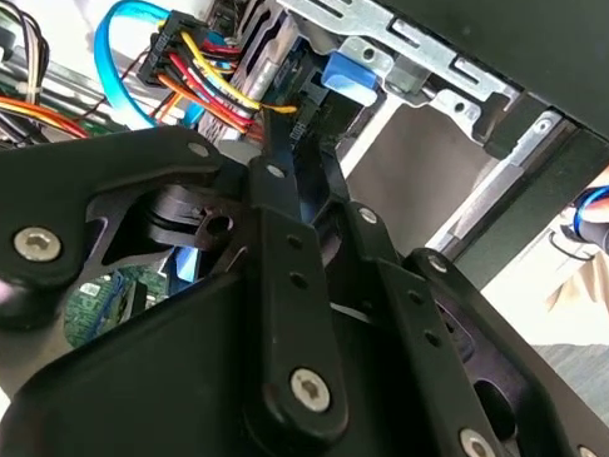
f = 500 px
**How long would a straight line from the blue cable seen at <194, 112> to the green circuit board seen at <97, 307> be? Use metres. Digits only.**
0.221

